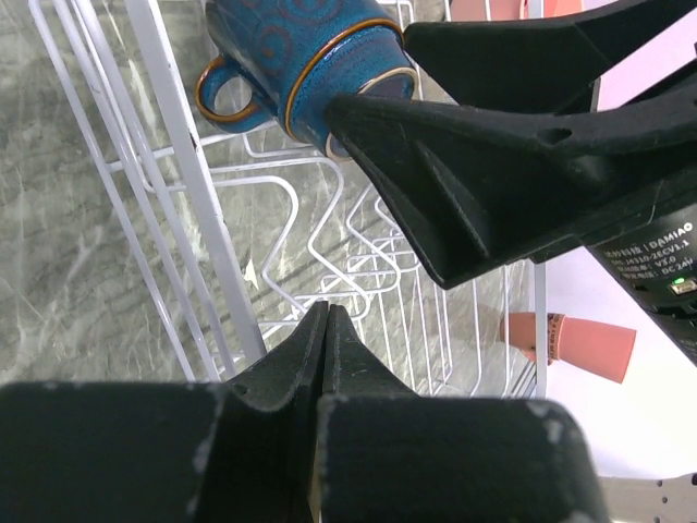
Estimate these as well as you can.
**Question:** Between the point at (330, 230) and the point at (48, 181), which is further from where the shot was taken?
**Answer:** the point at (330, 230)

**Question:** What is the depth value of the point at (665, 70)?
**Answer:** 58.0 centimeters

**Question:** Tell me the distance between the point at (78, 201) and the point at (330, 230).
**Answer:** 17.2 centimeters

